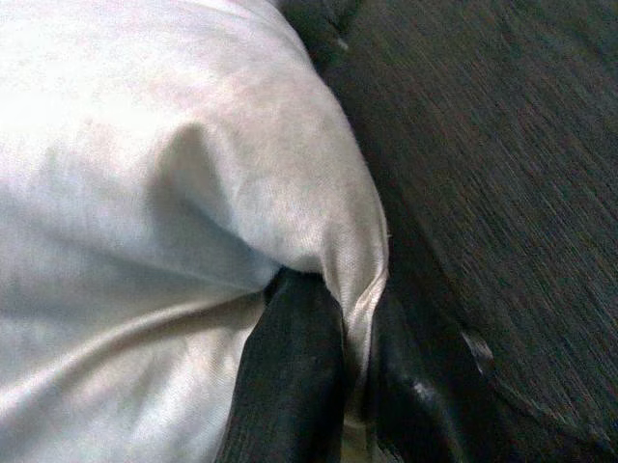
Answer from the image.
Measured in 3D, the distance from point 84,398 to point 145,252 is 3.5 cm.
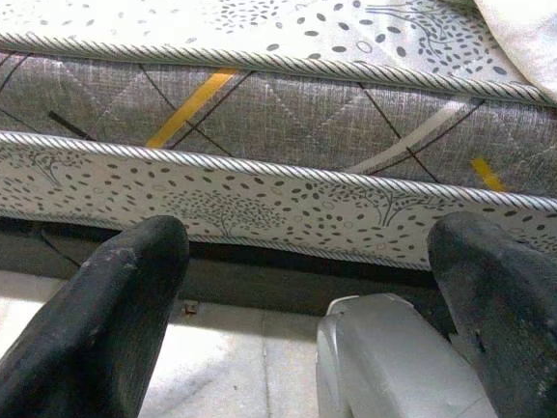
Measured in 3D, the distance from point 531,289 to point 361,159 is 19.4 cm.
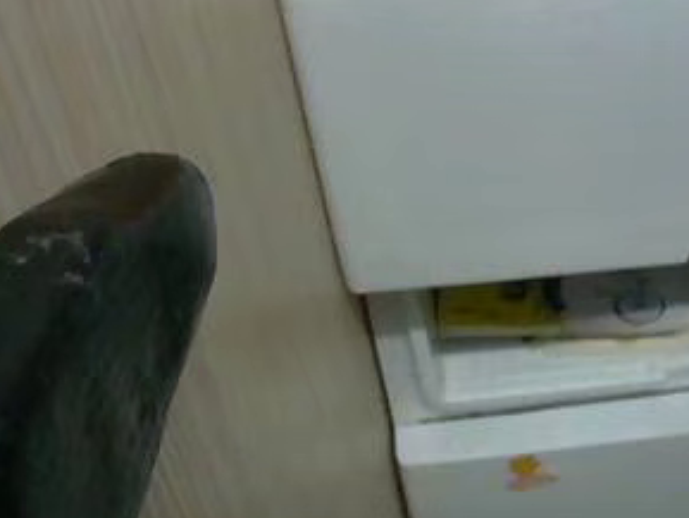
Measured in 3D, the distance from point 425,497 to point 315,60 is 28.6 cm.
